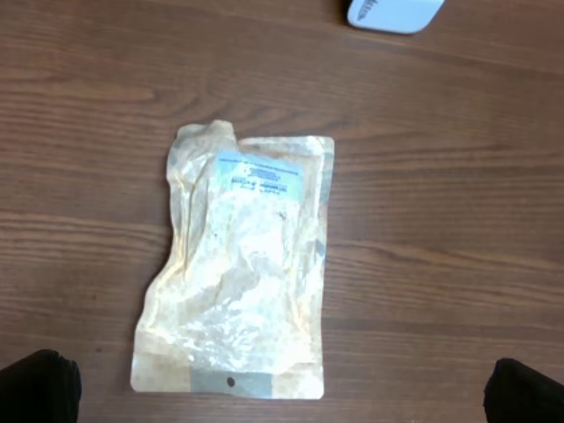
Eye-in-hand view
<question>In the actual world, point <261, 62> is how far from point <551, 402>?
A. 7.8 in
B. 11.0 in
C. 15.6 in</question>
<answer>C. 15.6 in</answer>
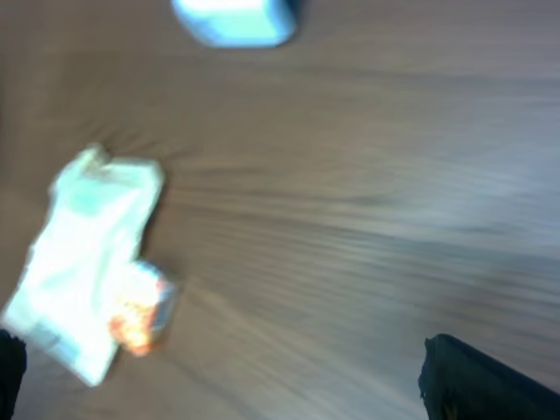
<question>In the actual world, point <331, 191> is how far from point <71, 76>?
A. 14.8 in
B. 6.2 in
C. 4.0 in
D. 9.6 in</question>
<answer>A. 14.8 in</answer>
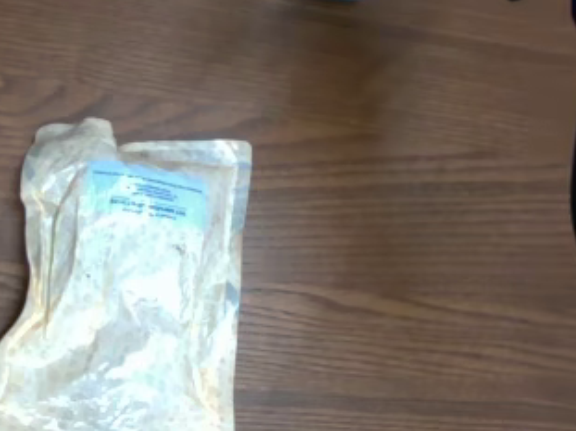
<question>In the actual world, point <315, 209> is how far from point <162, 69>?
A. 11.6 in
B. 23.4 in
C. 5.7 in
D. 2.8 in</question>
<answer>C. 5.7 in</answer>
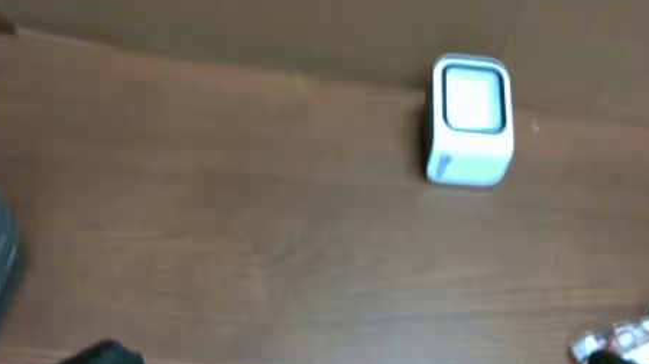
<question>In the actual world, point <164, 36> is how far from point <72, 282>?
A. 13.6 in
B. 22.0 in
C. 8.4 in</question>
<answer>A. 13.6 in</answer>
